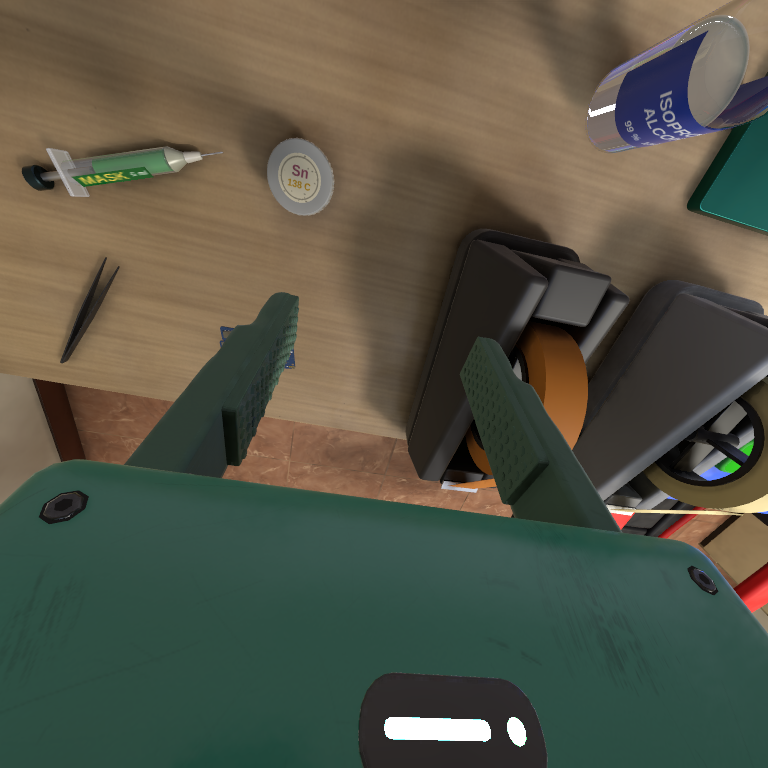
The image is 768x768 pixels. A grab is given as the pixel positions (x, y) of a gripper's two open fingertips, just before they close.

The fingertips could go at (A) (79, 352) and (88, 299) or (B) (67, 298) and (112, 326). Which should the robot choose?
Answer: B

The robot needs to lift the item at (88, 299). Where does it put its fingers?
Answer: [[69, 303], [107, 327]]

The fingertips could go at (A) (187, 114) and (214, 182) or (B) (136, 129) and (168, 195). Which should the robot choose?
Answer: B

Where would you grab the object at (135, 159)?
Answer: [[131, 131], [159, 197]]

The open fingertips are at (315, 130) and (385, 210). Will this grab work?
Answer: No

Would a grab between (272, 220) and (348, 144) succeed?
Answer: Yes

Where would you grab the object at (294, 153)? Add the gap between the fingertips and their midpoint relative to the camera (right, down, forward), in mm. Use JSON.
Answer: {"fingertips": [[298, 229], [316, 126]], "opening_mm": 64, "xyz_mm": [-54, -143, 221]}

